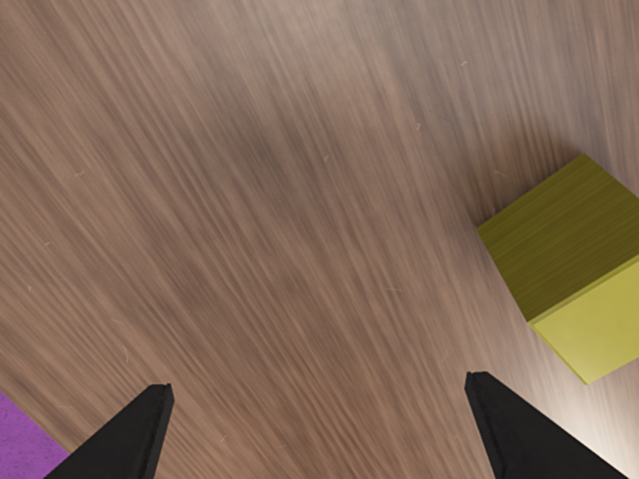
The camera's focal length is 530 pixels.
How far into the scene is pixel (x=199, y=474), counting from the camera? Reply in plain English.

Pixel (x=199, y=474) lies at roughly 29.9 centimeters from the camera.

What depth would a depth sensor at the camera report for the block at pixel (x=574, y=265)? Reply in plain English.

The block at pixel (x=574, y=265) is at a depth of 16.8 centimeters.

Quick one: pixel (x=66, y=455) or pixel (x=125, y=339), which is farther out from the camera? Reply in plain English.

Between pixel (x=125, y=339) and pixel (x=66, y=455), the greater distance from the camera belongs to pixel (x=66, y=455).

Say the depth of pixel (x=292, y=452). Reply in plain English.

Pixel (x=292, y=452) has a depth from the camera of 29.1 centimeters.

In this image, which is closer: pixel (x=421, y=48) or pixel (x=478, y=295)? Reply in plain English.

Pixel (x=421, y=48) and pixel (x=478, y=295) differ in depth, and the closer of them is pixel (x=421, y=48).

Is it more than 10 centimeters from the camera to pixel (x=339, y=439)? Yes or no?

Yes.

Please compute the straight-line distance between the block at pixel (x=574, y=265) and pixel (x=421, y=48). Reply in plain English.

The 3D distance between the block at pixel (x=574, y=265) and pixel (x=421, y=48) comes to 8.8 centimeters.

